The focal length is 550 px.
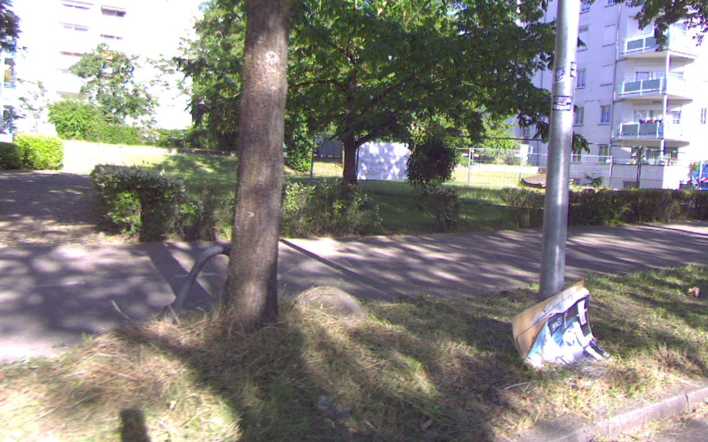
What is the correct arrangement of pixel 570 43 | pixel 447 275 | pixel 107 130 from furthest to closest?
1. pixel 107 130
2. pixel 447 275
3. pixel 570 43

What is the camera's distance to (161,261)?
6725mm

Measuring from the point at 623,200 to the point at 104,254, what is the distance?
505 inches

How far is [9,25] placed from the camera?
29.4 feet

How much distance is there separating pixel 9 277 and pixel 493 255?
6.45 m

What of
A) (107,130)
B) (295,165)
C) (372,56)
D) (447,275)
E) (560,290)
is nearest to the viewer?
(560,290)

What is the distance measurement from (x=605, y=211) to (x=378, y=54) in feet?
27.1

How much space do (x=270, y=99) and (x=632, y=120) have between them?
129 ft

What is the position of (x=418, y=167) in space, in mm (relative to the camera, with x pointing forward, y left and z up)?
(14205, -1671, 1321)

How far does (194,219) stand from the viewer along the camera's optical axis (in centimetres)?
880

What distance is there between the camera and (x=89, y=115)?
33081 millimetres

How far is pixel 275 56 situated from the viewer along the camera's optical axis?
356cm

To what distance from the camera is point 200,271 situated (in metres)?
6.40

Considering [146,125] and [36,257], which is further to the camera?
[146,125]

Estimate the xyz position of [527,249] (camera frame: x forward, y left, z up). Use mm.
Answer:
(9403, -2914, -452)

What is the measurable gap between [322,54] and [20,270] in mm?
6793

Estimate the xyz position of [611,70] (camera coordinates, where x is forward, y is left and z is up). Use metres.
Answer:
(39.18, -18.37, 10.32)

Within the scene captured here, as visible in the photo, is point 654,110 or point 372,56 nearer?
point 372,56

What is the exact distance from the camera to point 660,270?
7937 millimetres

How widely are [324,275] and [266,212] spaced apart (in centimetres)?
313

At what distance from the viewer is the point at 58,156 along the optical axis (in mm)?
23594

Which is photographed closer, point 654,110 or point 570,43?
point 570,43

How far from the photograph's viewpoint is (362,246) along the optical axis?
8762mm
